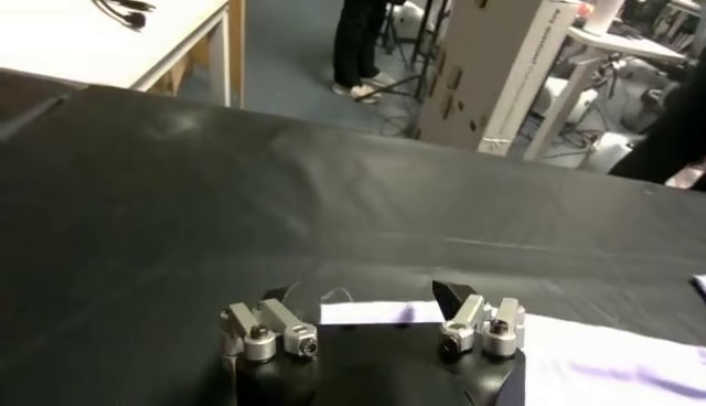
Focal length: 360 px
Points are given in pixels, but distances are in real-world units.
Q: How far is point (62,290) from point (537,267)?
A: It's about 34.3 centimeters.
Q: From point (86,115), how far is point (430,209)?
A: Straight line: 34.5 centimeters.
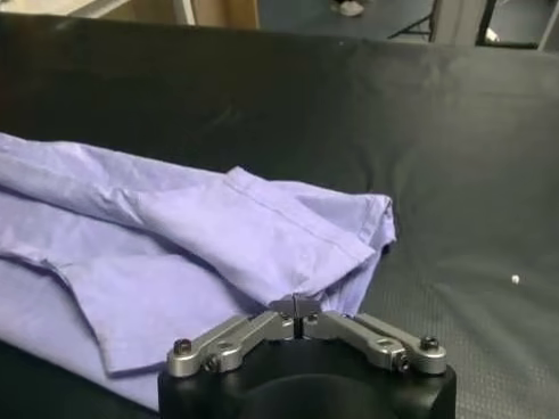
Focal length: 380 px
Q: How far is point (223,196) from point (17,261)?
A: It's about 17.9 centimeters.
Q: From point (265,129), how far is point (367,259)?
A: Straight line: 22.4 centimeters.
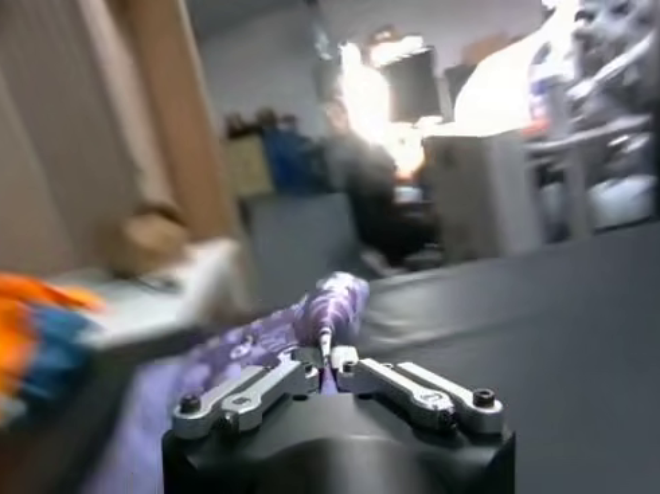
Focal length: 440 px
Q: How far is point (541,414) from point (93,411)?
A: It's about 38.3 centimeters.
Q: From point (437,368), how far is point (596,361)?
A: Straight line: 14.1 centimeters.
